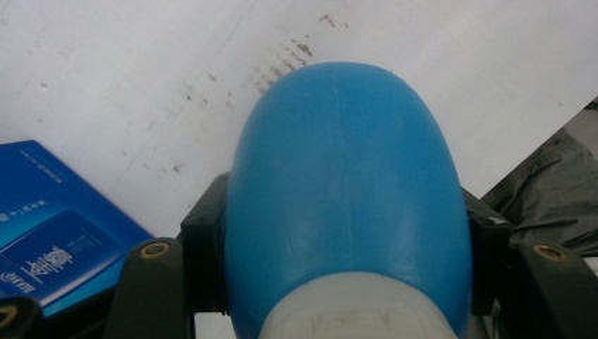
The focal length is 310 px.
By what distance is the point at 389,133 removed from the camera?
78mm

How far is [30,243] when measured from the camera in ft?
0.778

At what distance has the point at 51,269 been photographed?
234mm

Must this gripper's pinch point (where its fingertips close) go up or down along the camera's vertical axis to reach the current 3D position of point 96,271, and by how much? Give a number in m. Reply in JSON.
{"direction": "down", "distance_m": 0.080}

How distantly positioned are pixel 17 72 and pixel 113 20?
0.115 meters

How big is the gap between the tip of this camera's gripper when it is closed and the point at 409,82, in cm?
23.0

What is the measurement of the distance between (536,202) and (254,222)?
48.6cm

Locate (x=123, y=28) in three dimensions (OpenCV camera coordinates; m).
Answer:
(-0.171, -0.137, 0.294)

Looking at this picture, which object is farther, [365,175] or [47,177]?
[47,177]

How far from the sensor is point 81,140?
0.321 metres

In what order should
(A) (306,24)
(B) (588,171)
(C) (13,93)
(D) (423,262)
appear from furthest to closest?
(B) (588,171)
(C) (13,93)
(A) (306,24)
(D) (423,262)

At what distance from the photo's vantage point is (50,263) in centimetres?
23.7

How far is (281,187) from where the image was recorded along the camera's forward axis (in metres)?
0.073

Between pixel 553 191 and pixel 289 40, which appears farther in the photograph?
pixel 553 191

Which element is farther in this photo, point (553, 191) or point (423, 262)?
point (553, 191)

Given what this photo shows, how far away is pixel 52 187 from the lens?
0.292 metres

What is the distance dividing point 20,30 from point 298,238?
387 mm

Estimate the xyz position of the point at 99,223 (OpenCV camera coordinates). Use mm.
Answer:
(-198, 53, 300)

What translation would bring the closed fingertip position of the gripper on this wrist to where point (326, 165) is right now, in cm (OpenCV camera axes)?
(-0.3, -0.8, -4.1)

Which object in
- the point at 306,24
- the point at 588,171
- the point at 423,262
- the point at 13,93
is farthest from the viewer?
the point at 588,171

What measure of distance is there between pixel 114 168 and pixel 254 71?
18.3 centimetres

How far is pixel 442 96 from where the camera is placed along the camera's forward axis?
0.301 m

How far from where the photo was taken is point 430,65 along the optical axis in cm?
29.5

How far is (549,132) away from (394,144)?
327mm

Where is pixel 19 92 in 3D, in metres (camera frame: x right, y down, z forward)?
(-0.287, -0.079, 0.311)

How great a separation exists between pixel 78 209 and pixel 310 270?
1.038 ft

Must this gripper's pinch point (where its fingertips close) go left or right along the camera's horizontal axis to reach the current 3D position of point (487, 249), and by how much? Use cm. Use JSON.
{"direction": "right", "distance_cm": 3.7}
